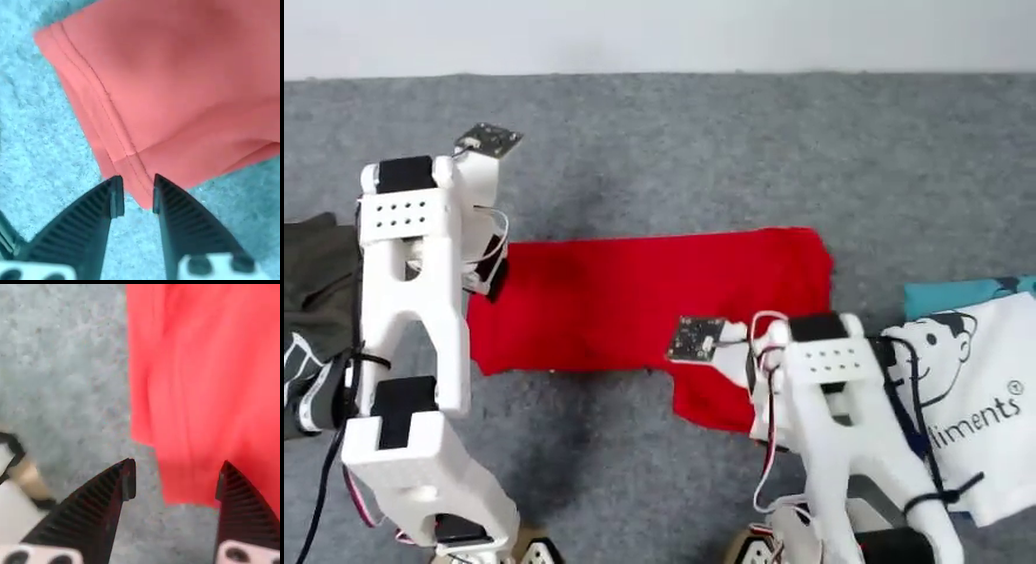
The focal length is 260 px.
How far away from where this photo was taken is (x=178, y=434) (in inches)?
5.45

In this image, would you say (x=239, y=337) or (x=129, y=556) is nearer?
(x=239, y=337)

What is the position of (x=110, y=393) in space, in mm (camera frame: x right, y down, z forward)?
(-15, -15, 136)

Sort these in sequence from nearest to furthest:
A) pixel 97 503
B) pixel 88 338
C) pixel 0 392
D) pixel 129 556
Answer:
pixel 97 503, pixel 88 338, pixel 0 392, pixel 129 556

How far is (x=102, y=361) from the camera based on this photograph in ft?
0.42

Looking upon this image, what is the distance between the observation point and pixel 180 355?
12.0 centimetres

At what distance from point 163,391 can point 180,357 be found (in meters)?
0.02

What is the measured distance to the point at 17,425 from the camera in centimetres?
15.4

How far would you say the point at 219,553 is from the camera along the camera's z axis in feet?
0.24

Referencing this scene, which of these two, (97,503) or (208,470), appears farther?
(208,470)

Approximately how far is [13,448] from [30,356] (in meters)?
0.06

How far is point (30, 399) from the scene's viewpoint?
0.14 metres

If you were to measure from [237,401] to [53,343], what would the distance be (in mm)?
92

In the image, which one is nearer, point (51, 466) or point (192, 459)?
point (192, 459)

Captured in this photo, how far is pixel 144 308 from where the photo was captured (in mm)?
114

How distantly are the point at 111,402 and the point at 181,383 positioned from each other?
38mm

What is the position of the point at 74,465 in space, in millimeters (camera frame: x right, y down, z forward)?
(-39, 25, 161)

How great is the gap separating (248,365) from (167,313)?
43 millimetres

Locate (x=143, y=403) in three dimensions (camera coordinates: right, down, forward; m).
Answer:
(0.002, -0.011, 0.135)

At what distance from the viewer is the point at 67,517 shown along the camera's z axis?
0.297 ft

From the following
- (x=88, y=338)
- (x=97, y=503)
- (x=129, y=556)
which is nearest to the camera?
(x=97, y=503)

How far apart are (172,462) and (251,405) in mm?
52

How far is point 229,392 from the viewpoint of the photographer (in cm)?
12.4
